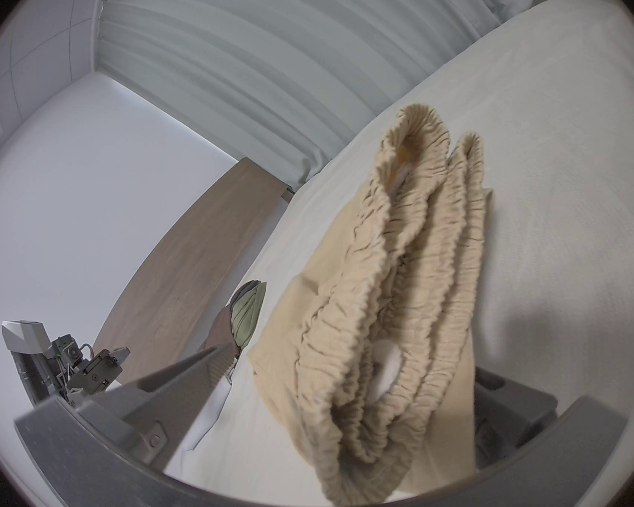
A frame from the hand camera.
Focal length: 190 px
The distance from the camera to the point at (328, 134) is 964 millimetres.
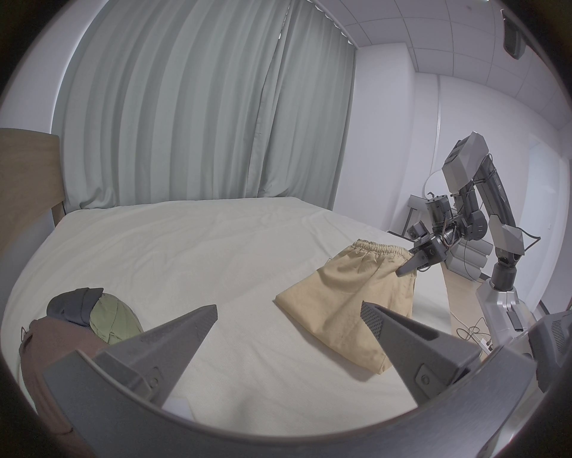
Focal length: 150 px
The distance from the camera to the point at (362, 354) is 198 millimetres.
